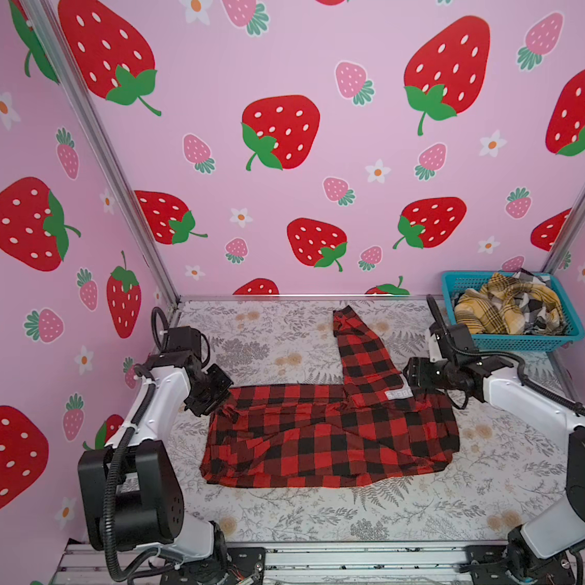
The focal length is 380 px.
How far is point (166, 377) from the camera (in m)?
0.588
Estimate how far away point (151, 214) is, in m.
1.024
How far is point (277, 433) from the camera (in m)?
0.920
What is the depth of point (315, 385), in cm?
102.1
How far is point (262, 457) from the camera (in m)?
0.881
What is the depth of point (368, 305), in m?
1.224
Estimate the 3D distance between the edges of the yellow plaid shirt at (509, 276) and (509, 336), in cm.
21.4
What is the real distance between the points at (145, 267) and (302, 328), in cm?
49.7
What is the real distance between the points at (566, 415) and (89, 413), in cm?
91.1
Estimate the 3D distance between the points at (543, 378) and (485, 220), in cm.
46.9
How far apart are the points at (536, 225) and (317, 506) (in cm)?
95.4
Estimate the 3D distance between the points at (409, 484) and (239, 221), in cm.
81.7
